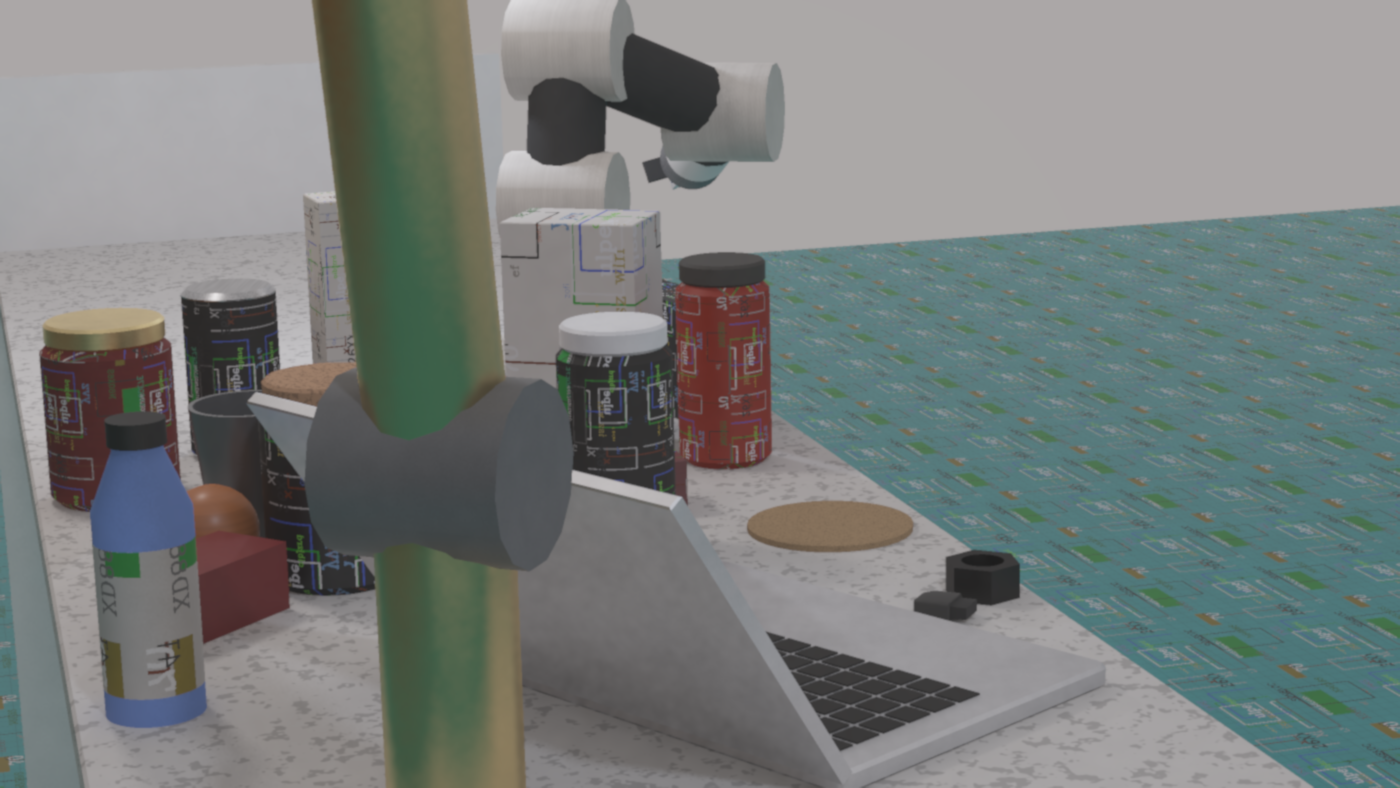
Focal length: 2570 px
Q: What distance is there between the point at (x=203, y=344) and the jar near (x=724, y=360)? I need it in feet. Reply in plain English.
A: The estimated distance from the jar near (x=724, y=360) to the point at (x=203, y=344) is 1.2 ft.
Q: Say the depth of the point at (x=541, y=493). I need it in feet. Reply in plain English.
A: The distance from the camera to the point at (x=541, y=493) is 3.3 ft.
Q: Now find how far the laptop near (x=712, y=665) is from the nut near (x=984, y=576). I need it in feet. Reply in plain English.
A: The nut near (x=984, y=576) and the laptop near (x=712, y=665) sit about 1.1 ft from each other.
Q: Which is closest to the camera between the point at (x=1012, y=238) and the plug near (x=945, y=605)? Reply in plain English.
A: In the comparison between the point at (x=1012, y=238) and the plug near (x=945, y=605), the closer to the camera is the plug near (x=945, y=605).
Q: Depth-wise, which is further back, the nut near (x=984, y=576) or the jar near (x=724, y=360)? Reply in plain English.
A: Comparing how far the nut near (x=984, y=576) and the jar near (x=724, y=360) are from the camera, the farther is the jar.
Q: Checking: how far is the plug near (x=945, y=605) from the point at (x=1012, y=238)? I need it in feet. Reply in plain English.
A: The real-world distance between the plug near (x=945, y=605) and the point at (x=1012, y=238) is approximately 16.9 ft.
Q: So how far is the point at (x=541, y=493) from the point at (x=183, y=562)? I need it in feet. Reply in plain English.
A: Measured point to point, the point at (x=541, y=493) and the point at (x=183, y=562) are 1.1 ft apart.
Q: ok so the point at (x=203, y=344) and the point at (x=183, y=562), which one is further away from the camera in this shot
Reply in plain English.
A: Measured from the camera, the farther of the point at (x=203, y=344) and the point at (x=183, y=562) is the point at (x=203, y=344).
